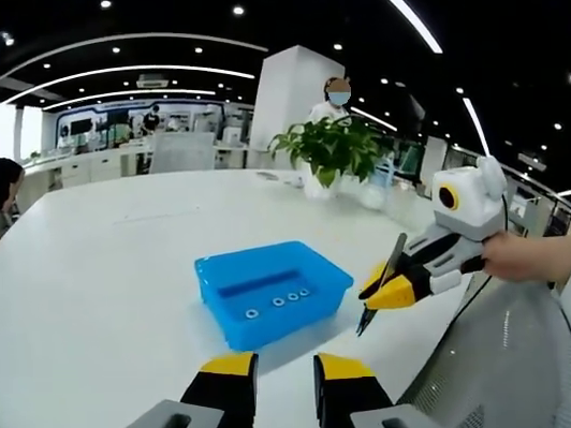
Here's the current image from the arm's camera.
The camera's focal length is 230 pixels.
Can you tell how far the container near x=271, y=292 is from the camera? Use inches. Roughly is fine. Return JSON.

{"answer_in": 12}

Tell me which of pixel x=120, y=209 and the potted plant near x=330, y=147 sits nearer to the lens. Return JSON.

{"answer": "pixel x=120, y=209"}

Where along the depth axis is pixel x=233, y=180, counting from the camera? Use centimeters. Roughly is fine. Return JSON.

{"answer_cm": 94}

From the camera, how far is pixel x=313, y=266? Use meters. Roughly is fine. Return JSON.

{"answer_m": 0.32}

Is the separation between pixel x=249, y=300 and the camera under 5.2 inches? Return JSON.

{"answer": false}

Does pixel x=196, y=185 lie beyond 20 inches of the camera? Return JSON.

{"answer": true}

